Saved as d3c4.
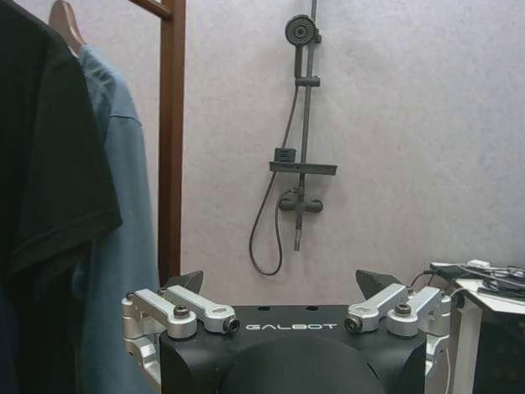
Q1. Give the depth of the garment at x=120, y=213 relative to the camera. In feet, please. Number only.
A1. 1.1

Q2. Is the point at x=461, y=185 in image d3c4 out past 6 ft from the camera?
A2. No

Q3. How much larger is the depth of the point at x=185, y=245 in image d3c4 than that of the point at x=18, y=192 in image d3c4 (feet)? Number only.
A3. 4.2

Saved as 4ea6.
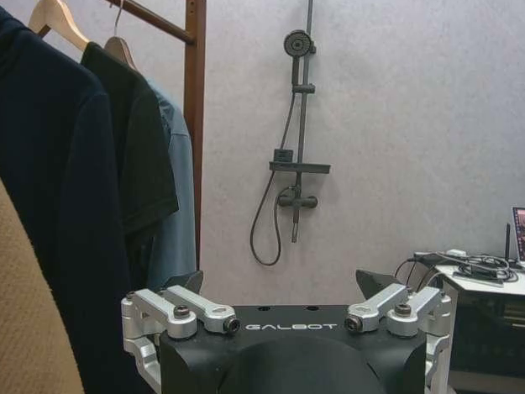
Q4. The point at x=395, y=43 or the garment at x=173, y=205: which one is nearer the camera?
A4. garment at x=173, y=205

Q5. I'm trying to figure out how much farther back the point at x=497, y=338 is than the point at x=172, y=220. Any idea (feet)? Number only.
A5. 2.9

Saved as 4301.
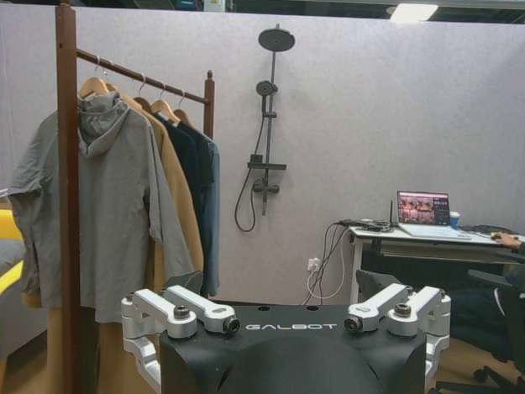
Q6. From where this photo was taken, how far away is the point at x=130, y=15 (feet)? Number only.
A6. 7.6

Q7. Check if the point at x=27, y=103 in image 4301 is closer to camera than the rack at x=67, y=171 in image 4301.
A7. No

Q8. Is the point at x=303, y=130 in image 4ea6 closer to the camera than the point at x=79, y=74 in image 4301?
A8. Yes

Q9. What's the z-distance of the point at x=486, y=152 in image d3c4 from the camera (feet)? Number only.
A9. 4.4

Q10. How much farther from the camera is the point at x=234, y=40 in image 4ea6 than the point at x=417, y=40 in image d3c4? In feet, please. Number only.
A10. 0.8

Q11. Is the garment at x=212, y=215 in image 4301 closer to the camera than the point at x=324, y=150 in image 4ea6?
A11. Yes

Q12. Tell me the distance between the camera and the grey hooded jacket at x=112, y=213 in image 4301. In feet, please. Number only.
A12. 3.2

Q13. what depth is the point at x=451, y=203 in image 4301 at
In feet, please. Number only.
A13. 7.8

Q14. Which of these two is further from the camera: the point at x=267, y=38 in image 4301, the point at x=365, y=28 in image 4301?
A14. point at x=365, y=28 in image 4301

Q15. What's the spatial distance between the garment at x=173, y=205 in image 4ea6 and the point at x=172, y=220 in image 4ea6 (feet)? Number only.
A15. 0.1

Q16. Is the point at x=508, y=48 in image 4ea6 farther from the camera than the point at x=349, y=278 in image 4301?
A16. No

